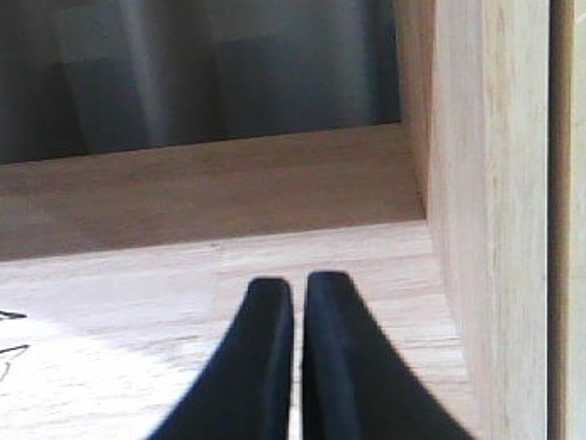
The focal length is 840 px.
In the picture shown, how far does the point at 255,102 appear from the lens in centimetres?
63.4

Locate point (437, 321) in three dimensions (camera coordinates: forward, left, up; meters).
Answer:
(0.388, -0.065, -0.046)

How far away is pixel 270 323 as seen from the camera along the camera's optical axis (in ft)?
0.298

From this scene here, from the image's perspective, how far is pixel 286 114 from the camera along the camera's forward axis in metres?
0.638

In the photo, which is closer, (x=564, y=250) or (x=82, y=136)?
(x=564, y=250)

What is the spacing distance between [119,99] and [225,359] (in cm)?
56.2

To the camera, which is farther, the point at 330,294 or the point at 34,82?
the point at 34,82

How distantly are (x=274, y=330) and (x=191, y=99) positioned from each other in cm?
53.8

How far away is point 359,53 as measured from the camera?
23.97 inches

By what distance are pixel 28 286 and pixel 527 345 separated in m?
0.278

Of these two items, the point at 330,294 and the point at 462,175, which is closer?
the point at 330,294

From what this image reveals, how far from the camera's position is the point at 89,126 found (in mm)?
647

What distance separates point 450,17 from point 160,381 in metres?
0.199

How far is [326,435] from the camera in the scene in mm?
84

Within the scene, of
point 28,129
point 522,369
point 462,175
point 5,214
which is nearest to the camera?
point 522,369

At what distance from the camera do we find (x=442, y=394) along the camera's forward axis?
35.2 cm

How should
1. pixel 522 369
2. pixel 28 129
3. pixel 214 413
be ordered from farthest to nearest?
pixel 28 129
pixel 522 369
pixel 214 413

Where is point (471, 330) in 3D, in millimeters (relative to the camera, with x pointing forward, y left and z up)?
(330, -68, -42)

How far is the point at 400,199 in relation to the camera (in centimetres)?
48.3

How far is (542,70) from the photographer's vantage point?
0.229m

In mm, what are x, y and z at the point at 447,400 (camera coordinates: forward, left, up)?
(350, -62, -72)

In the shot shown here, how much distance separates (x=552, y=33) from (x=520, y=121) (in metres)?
0.026
